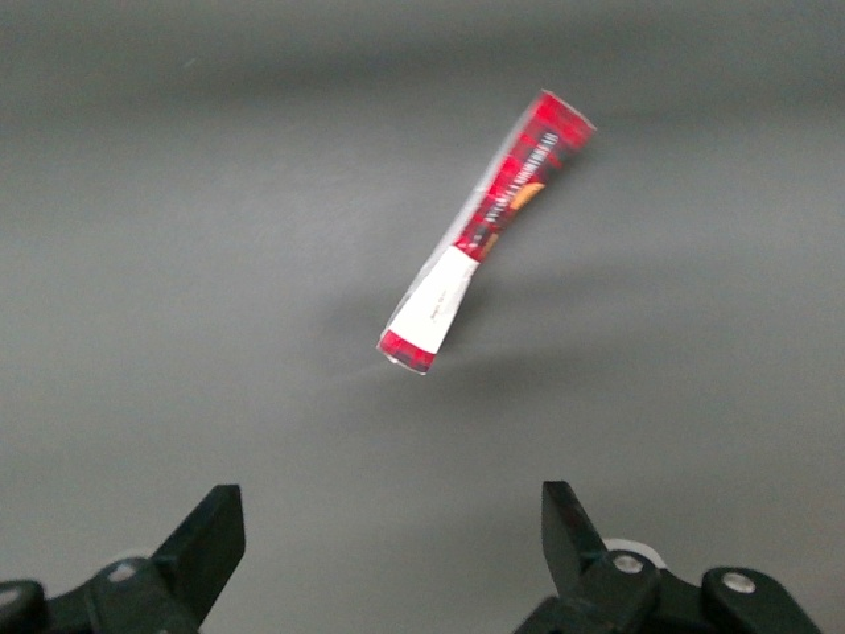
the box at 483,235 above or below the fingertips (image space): above
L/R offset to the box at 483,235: right: 2.1in
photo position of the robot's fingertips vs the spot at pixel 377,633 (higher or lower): higher
